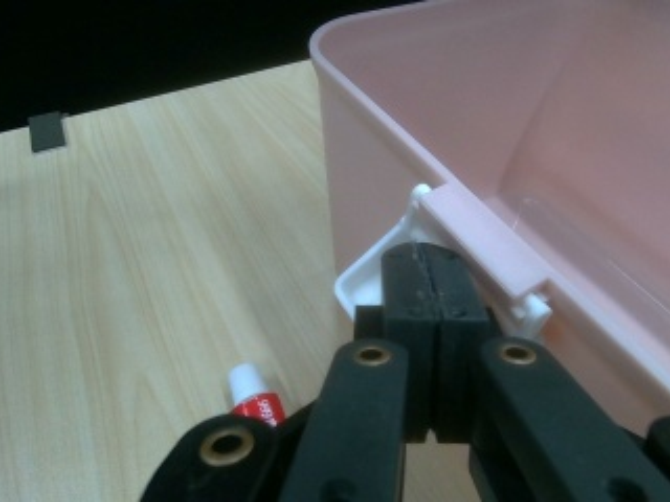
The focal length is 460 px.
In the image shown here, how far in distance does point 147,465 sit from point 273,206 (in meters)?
0.15

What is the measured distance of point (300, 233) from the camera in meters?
0.27

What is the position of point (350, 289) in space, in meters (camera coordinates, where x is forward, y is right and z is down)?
(0.098, 0.004, 0.008)

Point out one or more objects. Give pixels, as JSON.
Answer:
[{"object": "white latch", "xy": [373, 277]}]

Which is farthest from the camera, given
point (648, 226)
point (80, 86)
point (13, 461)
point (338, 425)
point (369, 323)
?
point (80, 86)

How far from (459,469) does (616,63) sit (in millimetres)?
200

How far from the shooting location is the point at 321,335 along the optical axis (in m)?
0.22

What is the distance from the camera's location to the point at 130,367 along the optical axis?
0.22m

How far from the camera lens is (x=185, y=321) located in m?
0.23

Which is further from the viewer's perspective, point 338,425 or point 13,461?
point 13,461

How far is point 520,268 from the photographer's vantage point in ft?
0.28

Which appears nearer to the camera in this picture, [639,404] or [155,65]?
[639,404]

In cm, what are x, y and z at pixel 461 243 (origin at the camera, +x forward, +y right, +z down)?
(8.6, 2.4, -0.1)

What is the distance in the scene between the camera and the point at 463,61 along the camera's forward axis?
20.4 centimetres

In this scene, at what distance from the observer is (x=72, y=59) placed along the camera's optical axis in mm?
581

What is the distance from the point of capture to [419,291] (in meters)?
0.08

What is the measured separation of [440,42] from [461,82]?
2.7 cm

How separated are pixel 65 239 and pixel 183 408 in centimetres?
13.3
